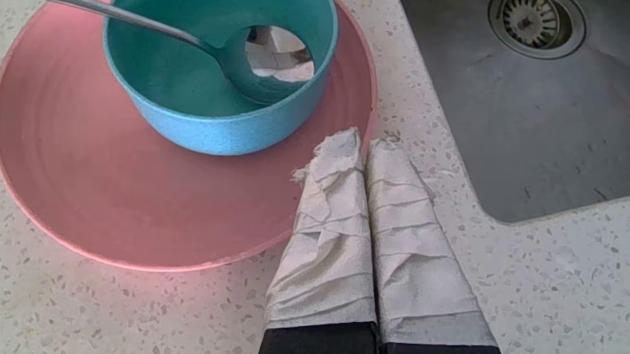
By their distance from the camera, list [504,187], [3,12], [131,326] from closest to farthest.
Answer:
[131,326], [3,12], [504,187]

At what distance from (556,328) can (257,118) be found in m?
0.185

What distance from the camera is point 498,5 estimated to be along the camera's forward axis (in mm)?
646

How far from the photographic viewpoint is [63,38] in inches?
11.37

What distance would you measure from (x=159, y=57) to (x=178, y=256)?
0.113m

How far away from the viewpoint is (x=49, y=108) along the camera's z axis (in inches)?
10.83

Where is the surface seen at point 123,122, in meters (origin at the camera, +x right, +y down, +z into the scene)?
(-0.106, -0.030, 0.285)

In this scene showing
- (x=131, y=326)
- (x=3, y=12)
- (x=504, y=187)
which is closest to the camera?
(x=131, y=326)

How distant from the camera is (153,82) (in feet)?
0.909

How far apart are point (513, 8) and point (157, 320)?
58.2 centimetres

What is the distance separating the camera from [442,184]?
0.969 feet

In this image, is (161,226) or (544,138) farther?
(544,138)

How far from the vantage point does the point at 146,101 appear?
0.771 feet

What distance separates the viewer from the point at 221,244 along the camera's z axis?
24.8cm

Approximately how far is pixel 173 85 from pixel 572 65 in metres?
0.506

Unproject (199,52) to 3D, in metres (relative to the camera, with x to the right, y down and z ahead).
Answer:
(-0.066, -0.071, 0.292)

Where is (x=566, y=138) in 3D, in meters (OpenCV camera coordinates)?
(0.271, -0.042, 0.563)

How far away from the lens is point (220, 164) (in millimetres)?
279

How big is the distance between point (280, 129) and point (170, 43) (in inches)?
3.41

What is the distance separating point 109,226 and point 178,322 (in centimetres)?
5.8

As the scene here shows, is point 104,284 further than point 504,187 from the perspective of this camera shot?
No

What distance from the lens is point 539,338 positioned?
0.265 metres

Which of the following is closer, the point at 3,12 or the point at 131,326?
the point at 131,326
